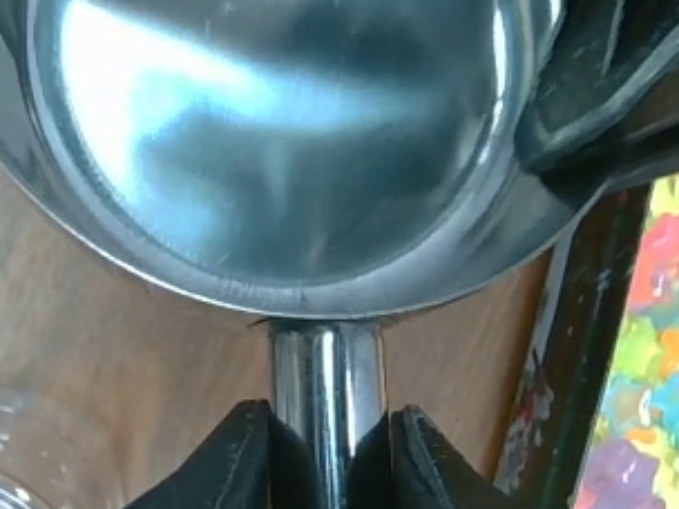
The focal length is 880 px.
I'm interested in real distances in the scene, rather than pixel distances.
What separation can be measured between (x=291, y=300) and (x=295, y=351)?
1.1 centimetres

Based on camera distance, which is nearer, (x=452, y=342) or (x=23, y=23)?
(x=23, y=23)

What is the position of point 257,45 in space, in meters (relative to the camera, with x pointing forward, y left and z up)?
(0.168, 0.015, 0.039)

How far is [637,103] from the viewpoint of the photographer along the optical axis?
0.13m

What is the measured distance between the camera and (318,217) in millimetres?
160

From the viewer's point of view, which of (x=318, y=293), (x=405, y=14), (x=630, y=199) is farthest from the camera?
(x=630, y=199)

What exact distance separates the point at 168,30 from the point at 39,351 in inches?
5.74

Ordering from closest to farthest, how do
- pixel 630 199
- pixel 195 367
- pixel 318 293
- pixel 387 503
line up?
pixel 387 503 → pixel 318 293 → pixel 630 199 → pixel 195 367

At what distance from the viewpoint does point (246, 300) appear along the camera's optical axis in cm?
14.1

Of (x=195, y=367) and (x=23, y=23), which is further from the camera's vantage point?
(x=195, y=367)

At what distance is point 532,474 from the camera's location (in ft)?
0.90

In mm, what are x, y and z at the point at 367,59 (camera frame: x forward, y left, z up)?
(172, -5, 37)

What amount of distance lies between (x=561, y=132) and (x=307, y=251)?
49mm

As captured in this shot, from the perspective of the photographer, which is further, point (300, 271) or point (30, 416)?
point (30, 416)

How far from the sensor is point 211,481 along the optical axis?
105 millimetres

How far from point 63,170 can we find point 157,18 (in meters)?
0.04

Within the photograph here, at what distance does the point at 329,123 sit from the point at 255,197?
0.02 metres

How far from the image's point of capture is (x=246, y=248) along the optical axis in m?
0.15

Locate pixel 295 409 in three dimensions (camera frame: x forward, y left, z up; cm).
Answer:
(13.2, 0.7, -2.4)

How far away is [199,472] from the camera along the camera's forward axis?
0.354ft

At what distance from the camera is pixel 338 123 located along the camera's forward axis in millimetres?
168

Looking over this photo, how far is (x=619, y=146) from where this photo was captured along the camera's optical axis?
143 millimetres
